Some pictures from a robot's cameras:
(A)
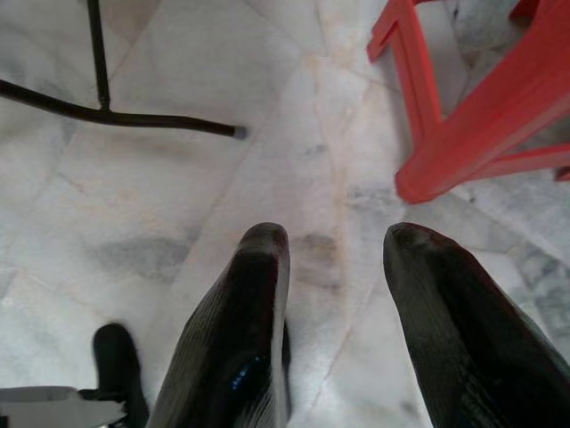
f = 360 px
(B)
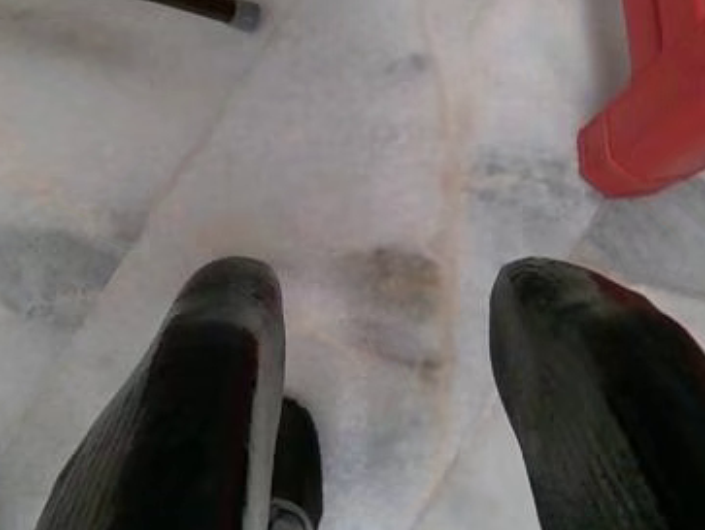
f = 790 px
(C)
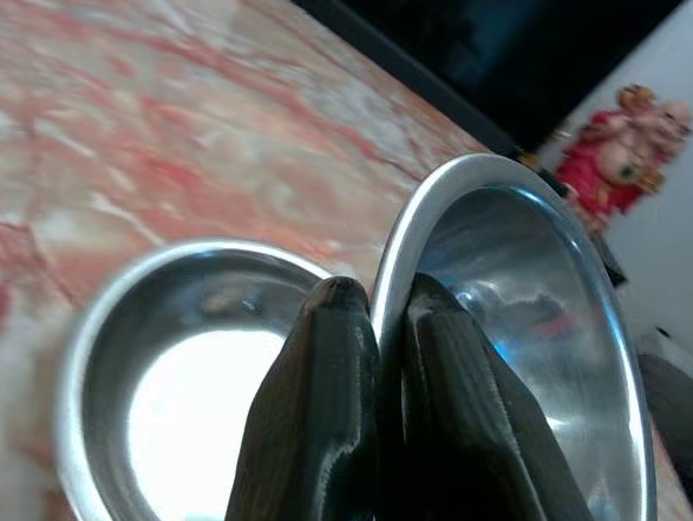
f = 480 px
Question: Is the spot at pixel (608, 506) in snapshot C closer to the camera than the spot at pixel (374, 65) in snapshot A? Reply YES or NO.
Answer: YES

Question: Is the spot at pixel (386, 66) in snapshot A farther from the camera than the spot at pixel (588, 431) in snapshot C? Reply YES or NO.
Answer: YES

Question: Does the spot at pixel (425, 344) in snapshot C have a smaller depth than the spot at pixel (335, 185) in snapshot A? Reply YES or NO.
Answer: YES

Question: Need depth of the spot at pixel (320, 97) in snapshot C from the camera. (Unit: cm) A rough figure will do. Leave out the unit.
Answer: 58

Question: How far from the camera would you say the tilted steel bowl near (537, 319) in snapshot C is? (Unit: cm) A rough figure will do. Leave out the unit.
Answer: 17

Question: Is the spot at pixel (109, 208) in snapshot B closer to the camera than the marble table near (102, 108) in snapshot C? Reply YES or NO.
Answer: NO

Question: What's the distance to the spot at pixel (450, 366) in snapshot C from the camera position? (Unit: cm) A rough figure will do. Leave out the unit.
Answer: 7

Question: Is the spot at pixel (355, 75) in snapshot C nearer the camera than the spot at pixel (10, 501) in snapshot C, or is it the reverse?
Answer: spot at pixel (10, 501) in snapshot C

